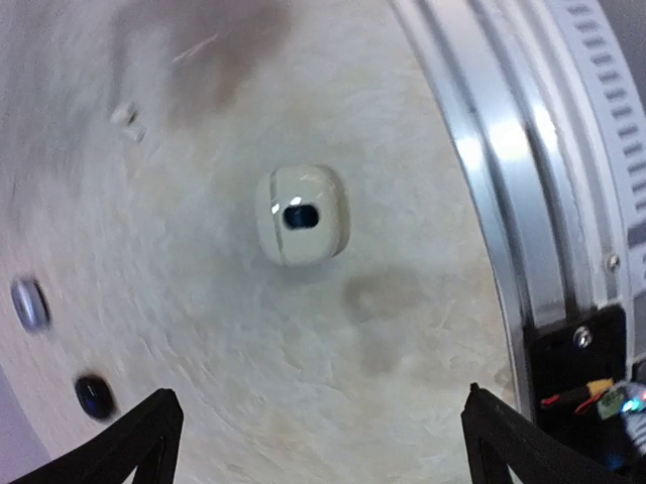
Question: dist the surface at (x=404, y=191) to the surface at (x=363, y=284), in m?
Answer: 0.058

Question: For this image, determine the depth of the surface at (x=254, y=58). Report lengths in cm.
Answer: 19.0

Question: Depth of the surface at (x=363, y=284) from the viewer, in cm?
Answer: 19.6

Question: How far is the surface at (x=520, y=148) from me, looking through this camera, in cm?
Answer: 16.0

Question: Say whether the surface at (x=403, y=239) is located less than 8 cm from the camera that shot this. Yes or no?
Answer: no

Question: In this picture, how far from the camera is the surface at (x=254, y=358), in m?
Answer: 0.225

